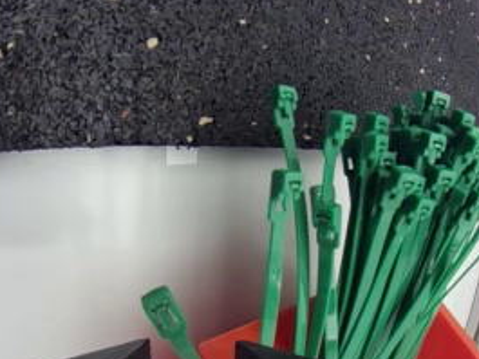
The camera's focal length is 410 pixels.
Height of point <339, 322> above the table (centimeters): 7
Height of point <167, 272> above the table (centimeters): 0
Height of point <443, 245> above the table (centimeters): 9
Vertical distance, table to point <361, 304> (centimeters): 8
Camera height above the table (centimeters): 15
